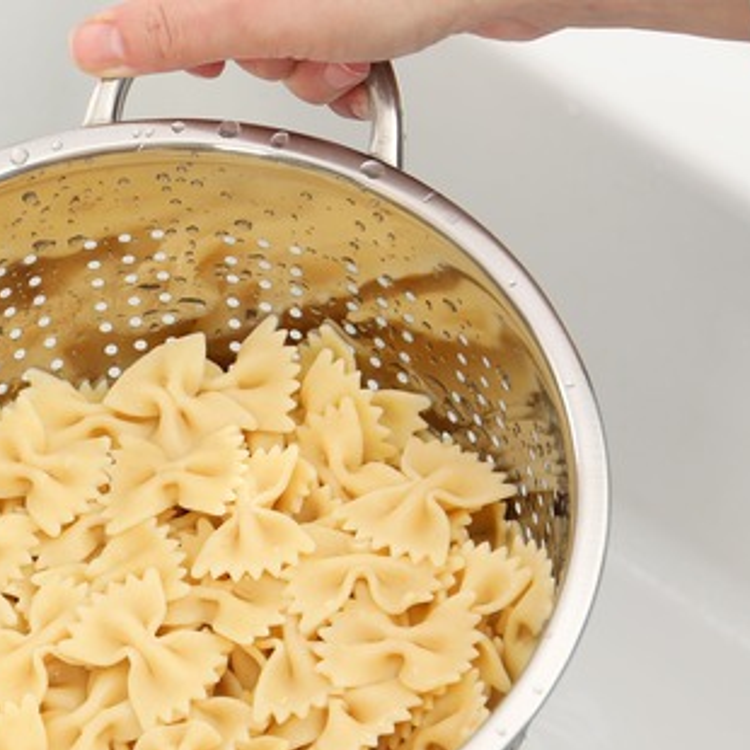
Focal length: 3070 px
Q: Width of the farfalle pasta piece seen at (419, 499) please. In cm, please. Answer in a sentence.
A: To fit around the farfalle pasta piece seen at (419, 499), the fingers should spread 3.2 centimeters.
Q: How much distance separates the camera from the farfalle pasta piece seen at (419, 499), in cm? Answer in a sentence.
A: The distance from the camera to the farfalle pasta piece seen at (419, 499) is 82.6 centimeters.
